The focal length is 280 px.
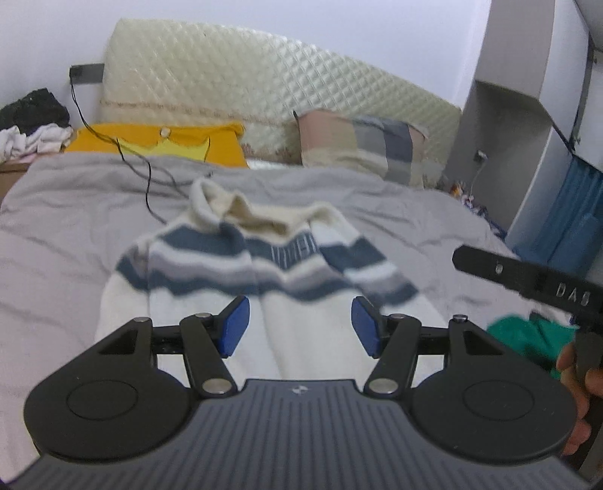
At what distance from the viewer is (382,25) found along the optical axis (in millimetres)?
1098

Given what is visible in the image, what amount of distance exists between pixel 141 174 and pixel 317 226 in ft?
1.57

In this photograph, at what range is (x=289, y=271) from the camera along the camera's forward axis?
53.1 cm

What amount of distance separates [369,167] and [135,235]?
98.7 centimetres

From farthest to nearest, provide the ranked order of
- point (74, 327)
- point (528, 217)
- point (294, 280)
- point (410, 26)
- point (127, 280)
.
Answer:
point (528, 217) > point (410, 26) > point (294, 280) > point (127, 280) > point (74, 327)

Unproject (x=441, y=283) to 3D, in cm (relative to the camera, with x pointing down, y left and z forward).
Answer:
(11.0, -34.8, 63.5)

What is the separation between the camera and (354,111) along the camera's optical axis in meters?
1.24

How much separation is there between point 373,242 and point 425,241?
22.8cm

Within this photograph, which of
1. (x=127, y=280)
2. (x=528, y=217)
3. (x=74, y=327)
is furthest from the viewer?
(x=528, y=217)

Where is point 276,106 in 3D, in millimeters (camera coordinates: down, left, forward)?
(-575, 108, 1134)

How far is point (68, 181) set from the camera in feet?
1.74

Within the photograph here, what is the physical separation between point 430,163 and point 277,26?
1.16 metres

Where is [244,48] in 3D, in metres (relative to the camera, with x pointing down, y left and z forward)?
(-0.785, 0.236, 0.958)

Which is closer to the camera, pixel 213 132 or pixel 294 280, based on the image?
pixel 294 280

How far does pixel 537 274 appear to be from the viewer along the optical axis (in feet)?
0.60

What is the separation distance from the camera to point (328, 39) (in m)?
1.09

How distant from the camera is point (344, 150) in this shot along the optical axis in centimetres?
112.9

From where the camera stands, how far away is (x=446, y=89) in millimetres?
1425

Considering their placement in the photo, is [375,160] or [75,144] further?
[375,160]

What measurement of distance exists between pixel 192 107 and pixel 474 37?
5.885ft

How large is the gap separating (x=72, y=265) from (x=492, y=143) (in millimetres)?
2309

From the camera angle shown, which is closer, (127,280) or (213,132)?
(127,280)

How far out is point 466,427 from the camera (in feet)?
0.14
